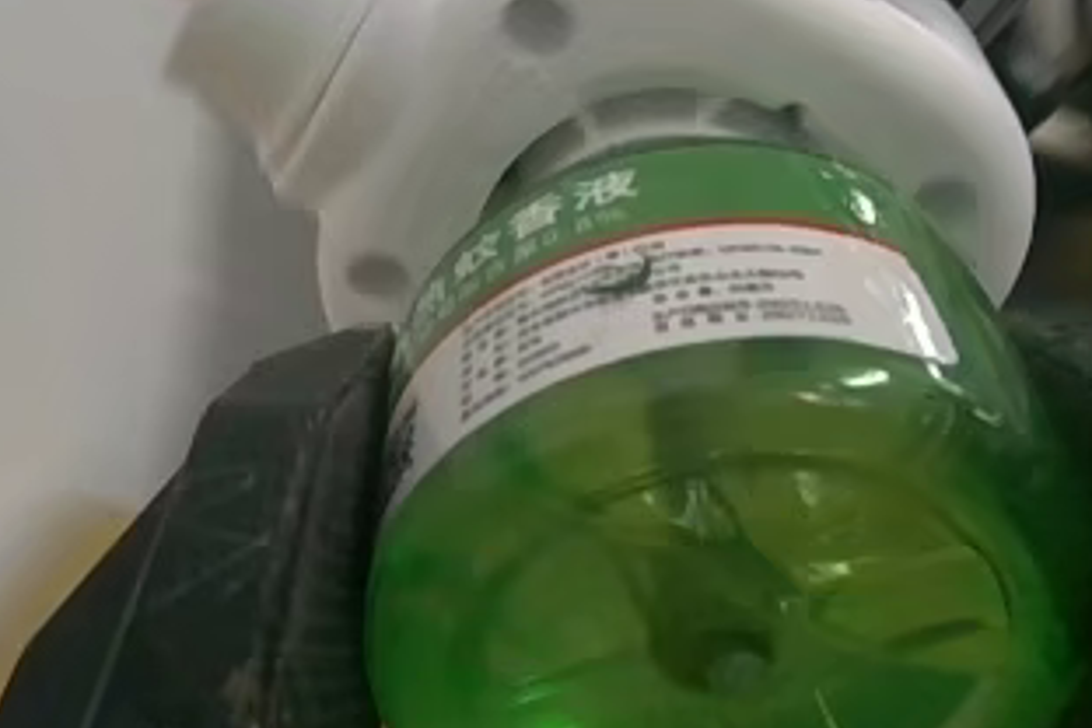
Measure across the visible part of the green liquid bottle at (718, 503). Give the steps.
Actual span ≈ 3.9 cm
Opposite edges: (394, 466), (1090, 547)
Span in pixels = √((1090 − 394)² + (547 − 466)²) = 701 px
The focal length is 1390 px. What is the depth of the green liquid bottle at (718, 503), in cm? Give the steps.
Depth = focal length × actual span / span in pixels = 1390 × 3.9 / 701 = 7.7 cm
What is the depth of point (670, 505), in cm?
7.3
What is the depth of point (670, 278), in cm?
7.7
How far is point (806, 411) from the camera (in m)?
0.07
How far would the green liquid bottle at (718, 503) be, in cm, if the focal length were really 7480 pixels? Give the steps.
Depth = focal length × actual span / span in pixels = 7480 × 3.9 / 701 = 41.6 cm
